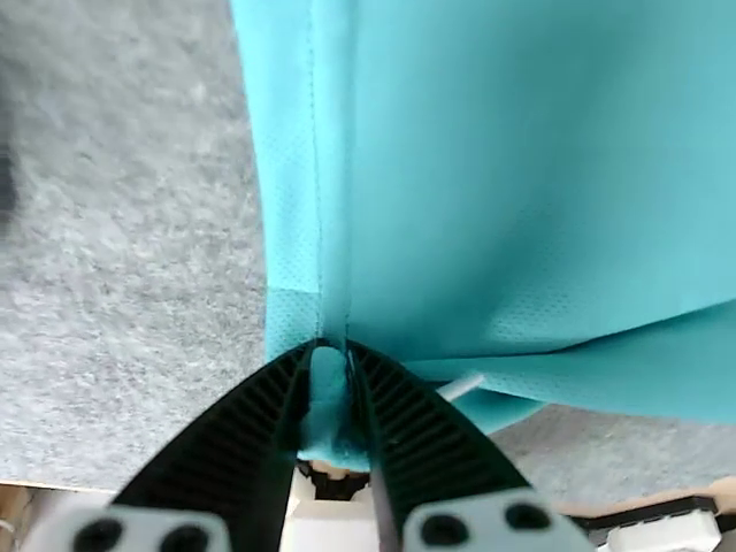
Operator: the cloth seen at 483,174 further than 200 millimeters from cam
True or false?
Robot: False
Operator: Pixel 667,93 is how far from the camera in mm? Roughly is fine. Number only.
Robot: 103
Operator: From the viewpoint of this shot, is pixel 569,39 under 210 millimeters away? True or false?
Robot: True
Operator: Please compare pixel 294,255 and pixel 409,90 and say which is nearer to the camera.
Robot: pixel 409,90
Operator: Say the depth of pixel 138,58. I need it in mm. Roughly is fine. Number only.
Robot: 105
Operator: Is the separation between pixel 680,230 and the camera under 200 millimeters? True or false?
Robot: True
